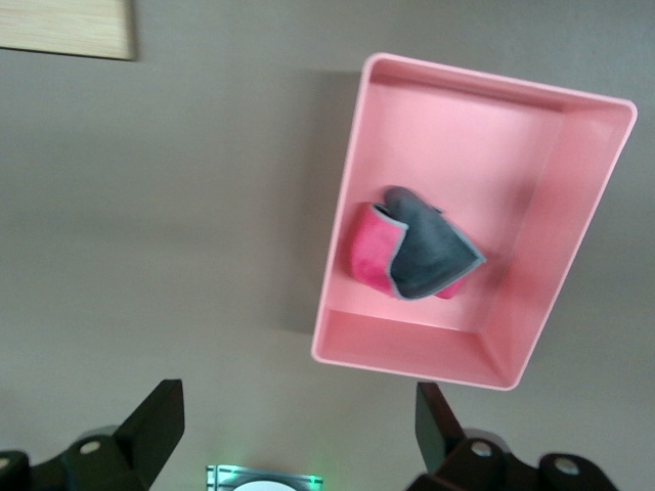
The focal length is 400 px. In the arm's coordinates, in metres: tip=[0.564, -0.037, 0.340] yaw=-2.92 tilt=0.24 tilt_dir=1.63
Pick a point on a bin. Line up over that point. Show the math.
Bin: at (513, 124)
Where the gripper would land: (328, 200)
Gap right in the image ≈ 0.209 m
Gap up in the image ≈ 0.088 m
Image right, in the arm's axes = (cos(yaw), sin(yaw)) = (cos(-2.92), sin(-2.92)) = (-0.976, -0.220)
Image up, in the arm's axes = (-sin(yaw), cos(yaw)) = (0.220, -0.976)
Move = gap right * image right + gap up * image up = 0.209 * (-0.976, -0.220) + 0.088 * (0.220, -0.976) = (-0.185, -0.132) m
New position = tip + move = (0.564, -0.037) + (-0.185, -0.132) = (0.379, -0.169) m
Length of the move = sqrt((-0.185)^2 + (-0.132)^2) = 0.227 m
Already lined up (within 0.02 m)? 0.227 >= 0.02, so no
